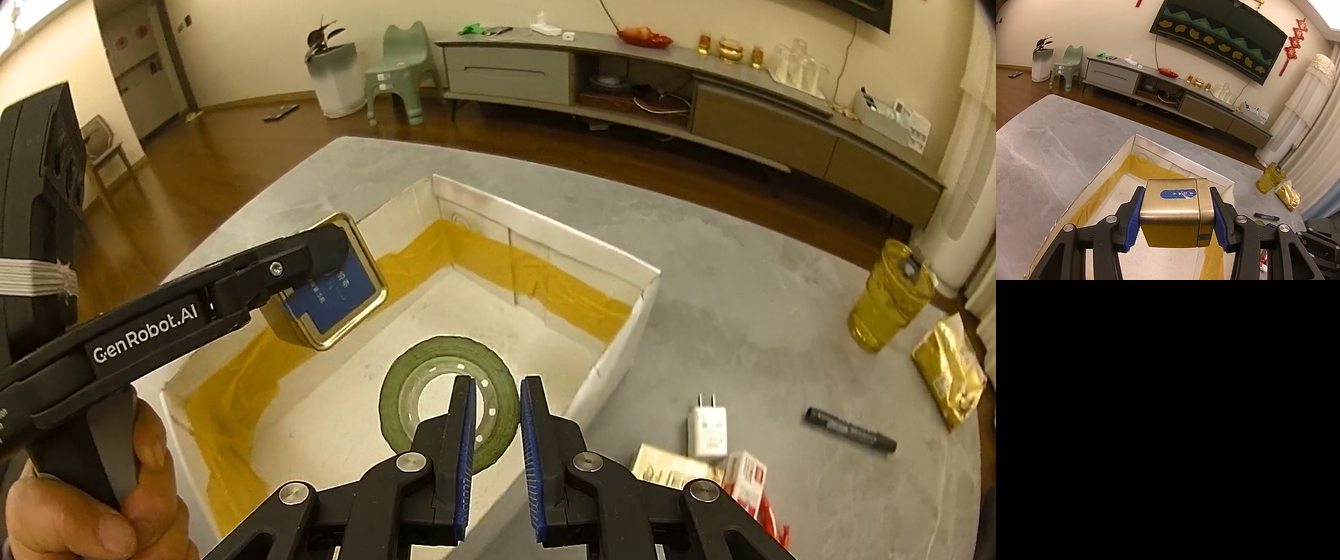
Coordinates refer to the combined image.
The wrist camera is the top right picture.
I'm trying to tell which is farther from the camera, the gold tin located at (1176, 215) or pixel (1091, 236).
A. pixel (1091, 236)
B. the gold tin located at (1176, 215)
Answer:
B. the gold tin located at (1176, 215)
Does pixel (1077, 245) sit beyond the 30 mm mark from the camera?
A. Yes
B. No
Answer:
A. Yes
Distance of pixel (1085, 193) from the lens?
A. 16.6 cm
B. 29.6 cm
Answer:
A. 16.6 cm
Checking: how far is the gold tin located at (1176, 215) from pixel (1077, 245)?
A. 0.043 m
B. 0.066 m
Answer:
B. 0.066 m
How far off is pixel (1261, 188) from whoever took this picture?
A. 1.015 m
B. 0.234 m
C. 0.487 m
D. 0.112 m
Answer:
C. 0.487 m
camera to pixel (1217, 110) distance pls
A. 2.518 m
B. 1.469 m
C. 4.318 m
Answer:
B. 1.469 m
